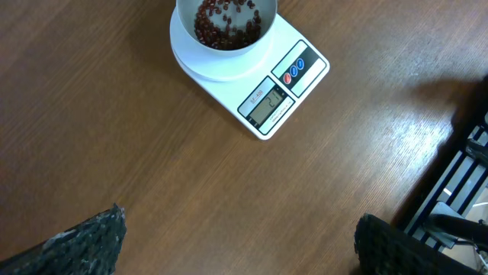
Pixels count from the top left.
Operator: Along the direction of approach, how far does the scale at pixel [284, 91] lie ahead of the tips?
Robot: ~27.8 cm
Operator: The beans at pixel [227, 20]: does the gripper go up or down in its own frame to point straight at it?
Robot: up
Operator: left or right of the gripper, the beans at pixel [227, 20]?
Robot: left
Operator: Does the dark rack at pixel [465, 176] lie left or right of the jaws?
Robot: right
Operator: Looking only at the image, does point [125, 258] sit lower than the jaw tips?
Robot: yes
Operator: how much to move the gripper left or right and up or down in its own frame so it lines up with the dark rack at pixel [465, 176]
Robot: 32.1 cm to the right, 13.4 cm down
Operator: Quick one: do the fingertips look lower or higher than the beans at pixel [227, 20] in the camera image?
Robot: lower
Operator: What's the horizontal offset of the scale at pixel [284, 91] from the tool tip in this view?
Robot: 5.7 cm to the right
